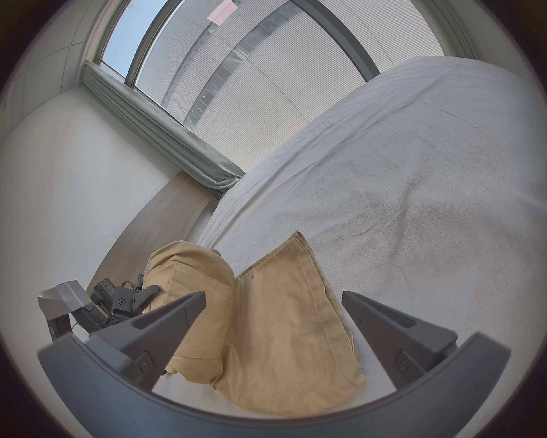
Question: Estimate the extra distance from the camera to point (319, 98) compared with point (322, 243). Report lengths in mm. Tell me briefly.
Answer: 649 millimetres farther.

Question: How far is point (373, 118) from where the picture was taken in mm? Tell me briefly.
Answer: 335 millimetres from the camera.

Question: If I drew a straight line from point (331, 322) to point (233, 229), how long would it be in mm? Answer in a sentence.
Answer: I'd say 512 millimetres.

